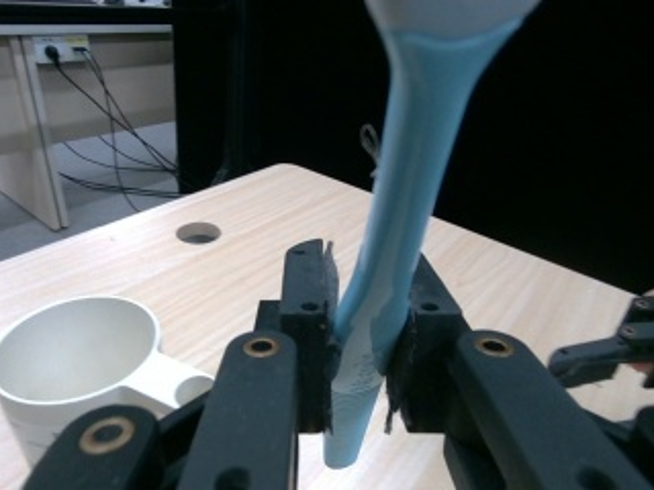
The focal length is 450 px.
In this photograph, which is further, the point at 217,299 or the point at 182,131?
the point at 182,131

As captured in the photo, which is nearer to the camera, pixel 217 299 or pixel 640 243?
pixel 217 299

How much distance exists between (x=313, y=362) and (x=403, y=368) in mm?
17

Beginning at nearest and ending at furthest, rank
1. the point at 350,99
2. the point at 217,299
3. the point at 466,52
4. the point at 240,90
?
1. the point at 466,52
2. the point at 217,299
3. the point at 350,99
4. the point at 240,90

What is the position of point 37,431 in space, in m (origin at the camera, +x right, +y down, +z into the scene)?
(-0.127, 0.082, 0.189)

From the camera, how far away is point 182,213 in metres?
0.533

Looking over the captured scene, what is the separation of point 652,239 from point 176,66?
1453 mm

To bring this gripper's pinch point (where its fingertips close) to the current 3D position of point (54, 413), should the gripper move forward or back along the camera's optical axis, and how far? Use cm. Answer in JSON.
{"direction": "forward", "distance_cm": 6.9}

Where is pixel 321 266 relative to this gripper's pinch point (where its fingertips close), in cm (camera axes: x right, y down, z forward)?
(-0.8, -0.3, -1.9)

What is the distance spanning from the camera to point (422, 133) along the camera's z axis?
5.7 cm

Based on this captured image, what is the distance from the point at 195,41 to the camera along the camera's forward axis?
1434 mm

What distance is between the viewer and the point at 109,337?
0.247m

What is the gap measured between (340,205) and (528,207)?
0.560 meters

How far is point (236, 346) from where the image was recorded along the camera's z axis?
0.071m

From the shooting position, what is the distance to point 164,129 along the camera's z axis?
1994 millimetres

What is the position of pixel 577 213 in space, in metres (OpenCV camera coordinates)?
(0.513, -0.065, 0.920)

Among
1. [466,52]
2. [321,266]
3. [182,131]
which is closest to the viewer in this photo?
[466,52]

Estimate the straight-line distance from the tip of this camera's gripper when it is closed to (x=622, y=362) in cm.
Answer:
18.6

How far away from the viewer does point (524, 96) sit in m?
0.901

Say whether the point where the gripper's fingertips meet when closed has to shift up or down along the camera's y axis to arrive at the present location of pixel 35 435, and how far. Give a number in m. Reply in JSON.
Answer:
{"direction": "down", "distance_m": 0.077}

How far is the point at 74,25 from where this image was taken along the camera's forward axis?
1.021 metres

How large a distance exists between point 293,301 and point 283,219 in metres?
0.471

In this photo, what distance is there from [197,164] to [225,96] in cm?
34.0

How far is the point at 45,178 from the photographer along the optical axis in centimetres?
148.9

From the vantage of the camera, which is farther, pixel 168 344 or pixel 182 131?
pixel 182 131

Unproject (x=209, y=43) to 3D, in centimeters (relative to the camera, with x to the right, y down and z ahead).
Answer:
(-37.9, -64.8, 141.3)
